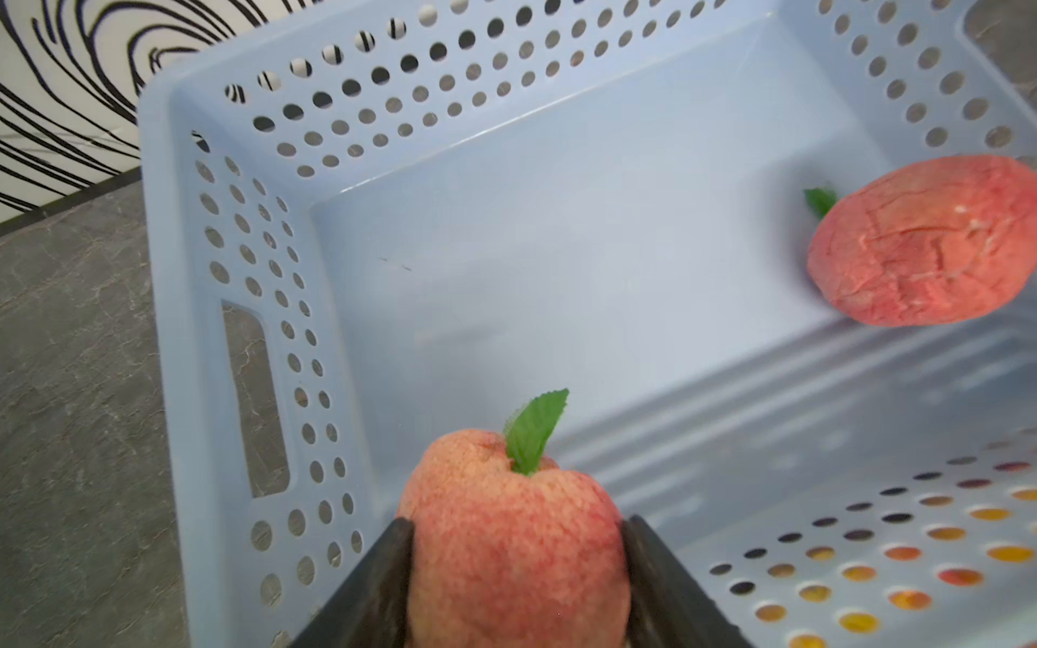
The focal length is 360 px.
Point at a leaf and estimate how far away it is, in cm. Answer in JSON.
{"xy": [531, 424], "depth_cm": 11.2}
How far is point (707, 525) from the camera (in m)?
0.161
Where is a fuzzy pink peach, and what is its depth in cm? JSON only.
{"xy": [520, 579], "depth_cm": 7.6}
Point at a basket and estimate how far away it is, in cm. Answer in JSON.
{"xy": [480, 201], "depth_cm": 20.8}
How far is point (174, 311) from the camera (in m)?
0.118
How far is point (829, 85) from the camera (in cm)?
20.7
